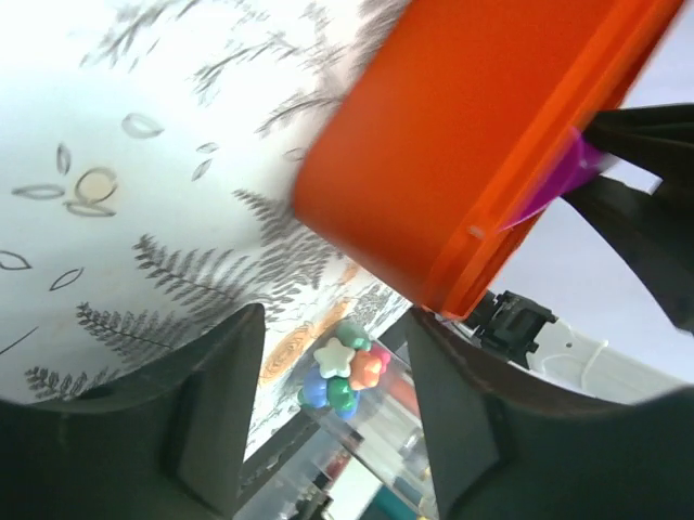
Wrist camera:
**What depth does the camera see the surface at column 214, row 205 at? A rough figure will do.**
That's 11 cm.

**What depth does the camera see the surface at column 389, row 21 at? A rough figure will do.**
That's 12 cm.

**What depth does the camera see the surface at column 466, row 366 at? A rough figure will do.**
That's 9 cm.

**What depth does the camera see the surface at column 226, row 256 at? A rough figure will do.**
That's 13 cm.

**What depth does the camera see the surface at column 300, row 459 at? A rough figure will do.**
That's 49 cm.

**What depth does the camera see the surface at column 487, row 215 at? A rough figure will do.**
That's 12 cm.

